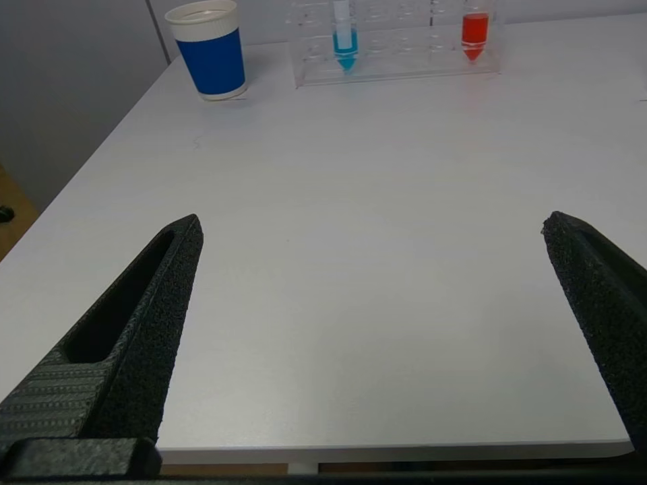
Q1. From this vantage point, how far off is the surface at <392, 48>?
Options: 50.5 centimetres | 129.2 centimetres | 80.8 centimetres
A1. 50.5 centimetres

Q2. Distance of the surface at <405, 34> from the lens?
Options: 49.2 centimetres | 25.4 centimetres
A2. 49.2 centimetres

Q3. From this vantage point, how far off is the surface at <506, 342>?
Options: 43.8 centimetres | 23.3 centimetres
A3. 23.3 centimetres

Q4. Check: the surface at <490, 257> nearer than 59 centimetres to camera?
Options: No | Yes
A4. Yes

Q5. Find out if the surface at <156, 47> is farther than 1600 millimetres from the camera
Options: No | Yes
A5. No

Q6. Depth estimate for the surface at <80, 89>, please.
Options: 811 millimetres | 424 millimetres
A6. 811 millimetres

